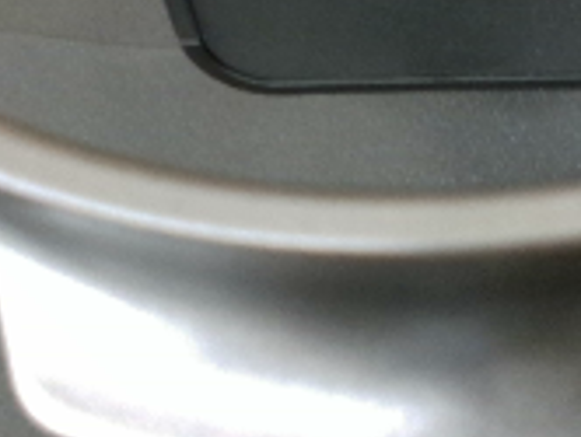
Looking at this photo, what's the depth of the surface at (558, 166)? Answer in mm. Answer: about 341 mm
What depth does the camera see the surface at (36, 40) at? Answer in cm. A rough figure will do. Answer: about 40 cm
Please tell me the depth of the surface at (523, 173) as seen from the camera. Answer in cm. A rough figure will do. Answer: about 34 cm
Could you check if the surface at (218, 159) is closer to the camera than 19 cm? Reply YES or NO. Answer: NO
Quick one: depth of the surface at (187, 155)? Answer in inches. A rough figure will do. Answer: about 14 in
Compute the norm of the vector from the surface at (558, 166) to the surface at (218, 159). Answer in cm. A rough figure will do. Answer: about 11 cm
